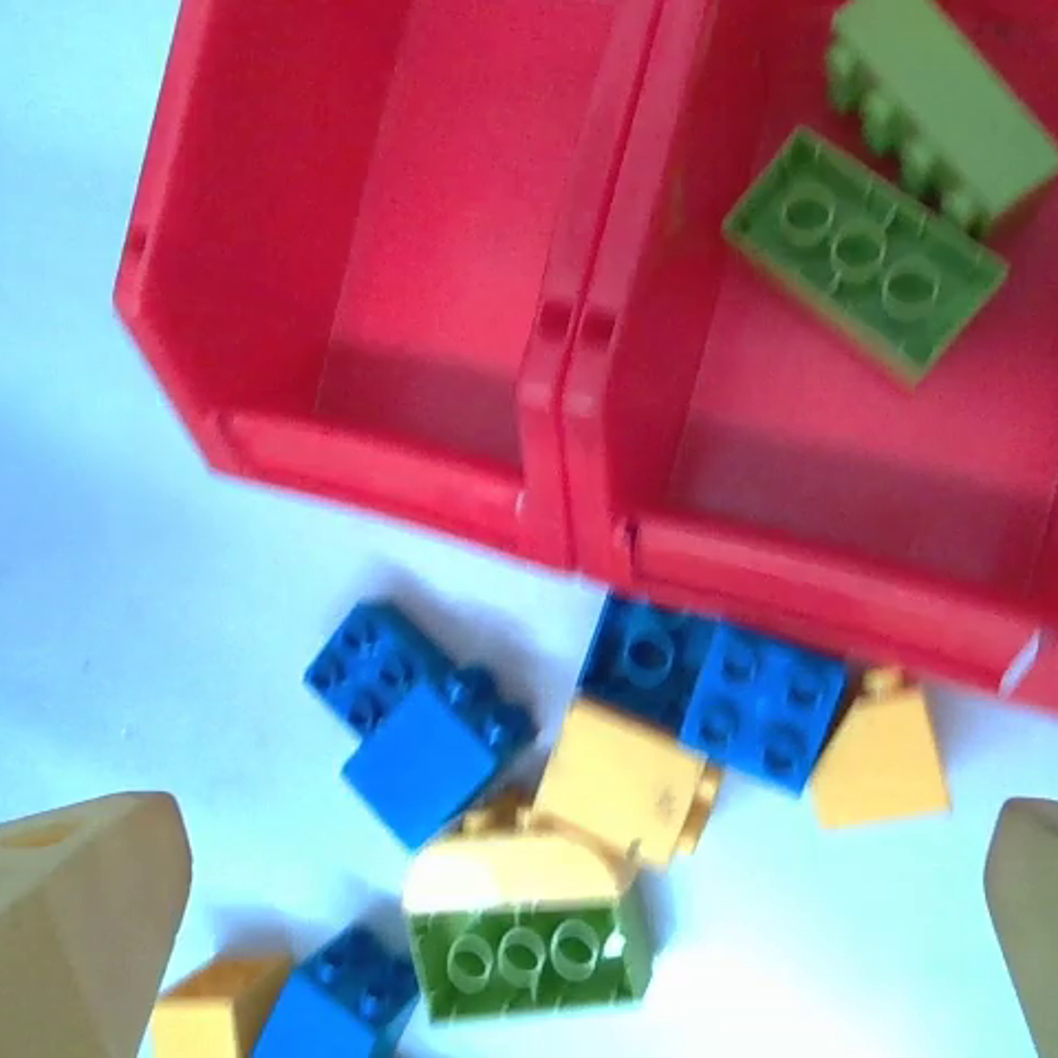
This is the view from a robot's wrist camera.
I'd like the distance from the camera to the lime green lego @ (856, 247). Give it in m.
It's 0.22 metres away.
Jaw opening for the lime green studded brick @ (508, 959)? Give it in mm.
It's about 28 millimetres across.
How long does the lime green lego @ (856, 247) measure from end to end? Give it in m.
That's around 0.06 metres.
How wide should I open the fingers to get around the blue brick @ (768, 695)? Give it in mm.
It measures about 32 millimetres.
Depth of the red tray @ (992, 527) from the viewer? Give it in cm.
The camera is 22 centimetres from the red tray @ (992, 527).
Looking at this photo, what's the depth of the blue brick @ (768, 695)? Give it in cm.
I'd estimate 21 centimetres.
